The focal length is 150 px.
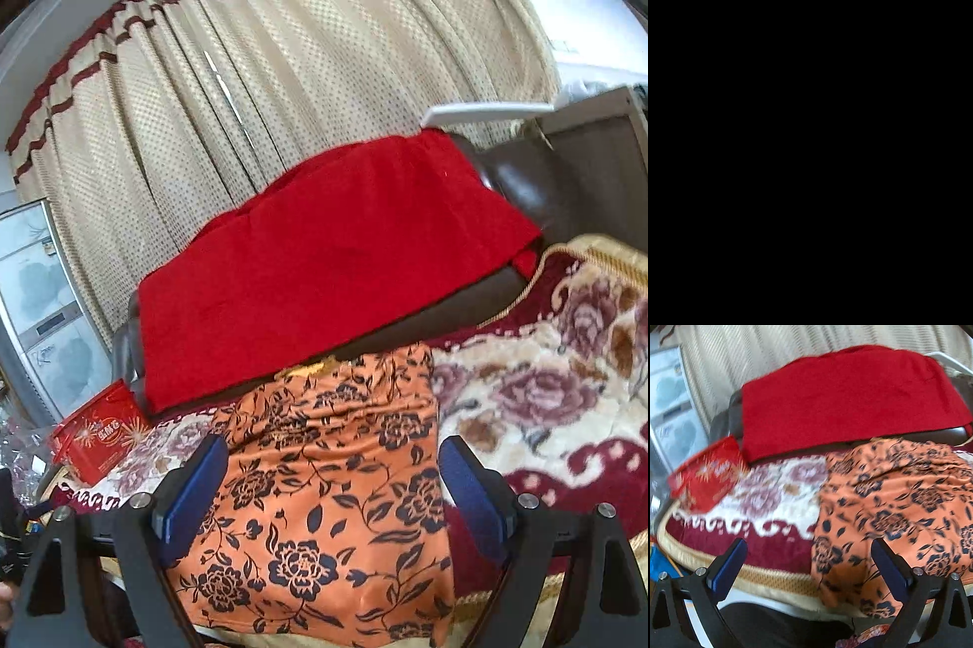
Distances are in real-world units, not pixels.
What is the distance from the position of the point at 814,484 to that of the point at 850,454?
0.470 ft

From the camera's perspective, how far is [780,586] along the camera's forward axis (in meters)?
0.241

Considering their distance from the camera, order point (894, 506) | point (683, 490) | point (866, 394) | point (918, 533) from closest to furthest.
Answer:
point (918, 533), point (894, 506), point (683, 490), point (866, 394)

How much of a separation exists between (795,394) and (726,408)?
2.112ft

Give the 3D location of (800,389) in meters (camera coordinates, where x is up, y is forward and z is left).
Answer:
(0.451, 0.605, 0.050)

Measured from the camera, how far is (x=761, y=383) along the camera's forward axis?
0.659 m

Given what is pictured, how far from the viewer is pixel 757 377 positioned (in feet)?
2.504

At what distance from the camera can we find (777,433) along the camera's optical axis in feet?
2.088

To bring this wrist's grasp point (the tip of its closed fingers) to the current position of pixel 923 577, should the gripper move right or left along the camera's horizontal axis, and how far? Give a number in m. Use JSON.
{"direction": "right", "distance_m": 0.063}

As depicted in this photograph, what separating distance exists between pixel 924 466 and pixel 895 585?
32.8 centimetres

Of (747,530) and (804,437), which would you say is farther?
(804,437)

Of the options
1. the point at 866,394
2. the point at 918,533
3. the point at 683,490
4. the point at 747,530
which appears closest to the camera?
the point at 918,533

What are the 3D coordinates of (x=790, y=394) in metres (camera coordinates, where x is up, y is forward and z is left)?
(0.434, 0.618, 0.097)

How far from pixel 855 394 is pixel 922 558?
24.54 inches

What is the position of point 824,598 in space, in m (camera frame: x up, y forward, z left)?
(-0.172, 0.189, -0.022)

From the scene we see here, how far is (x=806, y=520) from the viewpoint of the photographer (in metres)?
0.294

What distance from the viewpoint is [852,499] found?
302 millimetres

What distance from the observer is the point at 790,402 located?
0.619 meters

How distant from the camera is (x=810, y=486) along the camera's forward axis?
15.14 inches

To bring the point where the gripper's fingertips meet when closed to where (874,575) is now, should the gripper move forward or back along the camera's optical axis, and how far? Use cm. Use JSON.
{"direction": "forward", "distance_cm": 4.2}

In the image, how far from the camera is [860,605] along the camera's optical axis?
0.171 meters

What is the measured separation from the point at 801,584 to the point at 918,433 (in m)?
0.643

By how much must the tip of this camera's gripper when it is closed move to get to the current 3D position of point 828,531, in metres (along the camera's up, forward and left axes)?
(-0.035, 0.122, -0.031)

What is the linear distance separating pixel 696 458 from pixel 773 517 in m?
0.325

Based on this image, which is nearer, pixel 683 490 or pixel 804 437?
pixel 683 490

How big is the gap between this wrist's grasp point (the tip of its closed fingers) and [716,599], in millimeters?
92

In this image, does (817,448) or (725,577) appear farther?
(817,448)
